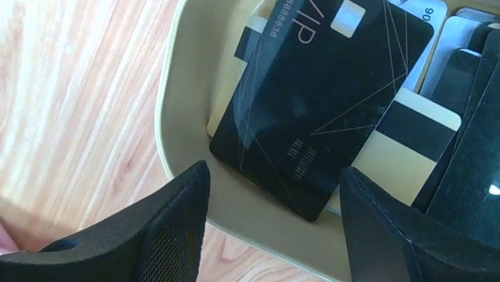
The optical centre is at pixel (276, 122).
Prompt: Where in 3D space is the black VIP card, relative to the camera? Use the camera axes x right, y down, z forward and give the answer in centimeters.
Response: (1.6, -1.0, 14.6)

